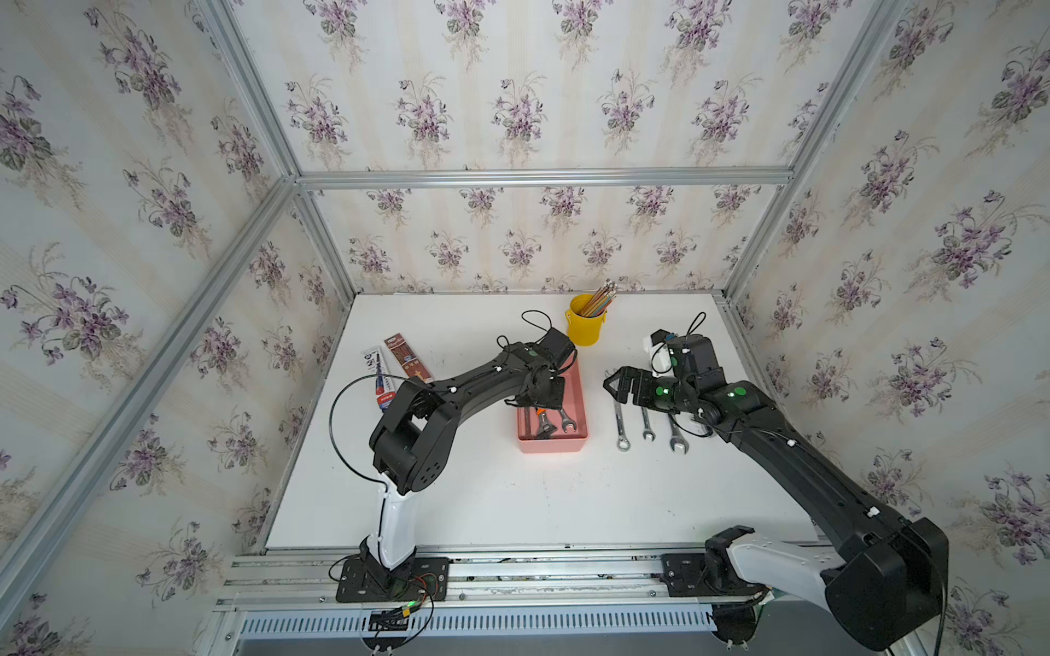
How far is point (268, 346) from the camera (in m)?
0.891
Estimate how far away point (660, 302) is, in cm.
124.2
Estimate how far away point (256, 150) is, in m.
0.844
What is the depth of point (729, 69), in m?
0.823
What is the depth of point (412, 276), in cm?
121.5
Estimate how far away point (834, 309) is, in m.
0.886
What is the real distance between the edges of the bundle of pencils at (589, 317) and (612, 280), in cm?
11.3
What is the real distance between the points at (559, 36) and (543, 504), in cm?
94.6
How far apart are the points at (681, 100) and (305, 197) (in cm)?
90.0
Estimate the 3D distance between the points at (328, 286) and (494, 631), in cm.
96.1
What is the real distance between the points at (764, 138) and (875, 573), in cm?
89.3
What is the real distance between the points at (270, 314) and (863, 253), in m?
1.276
